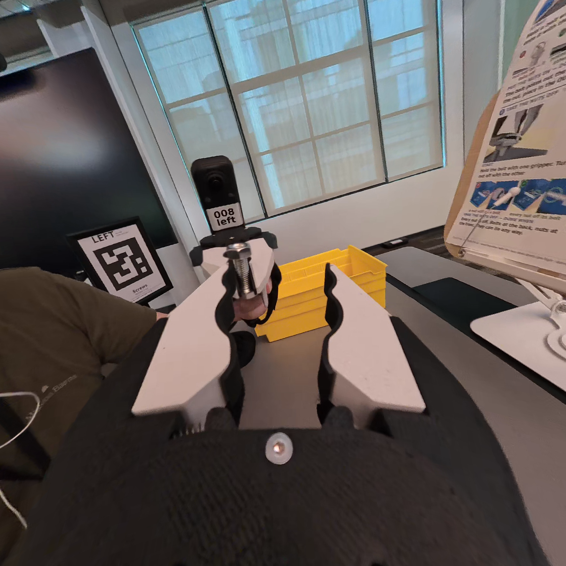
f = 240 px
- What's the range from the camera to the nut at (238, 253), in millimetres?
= 161
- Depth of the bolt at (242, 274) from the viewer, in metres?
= 0.173
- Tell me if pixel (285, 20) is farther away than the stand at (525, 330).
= yes
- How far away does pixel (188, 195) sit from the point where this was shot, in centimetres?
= 272.2
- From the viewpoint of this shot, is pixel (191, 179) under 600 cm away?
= yes
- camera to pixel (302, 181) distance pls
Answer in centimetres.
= 284.7
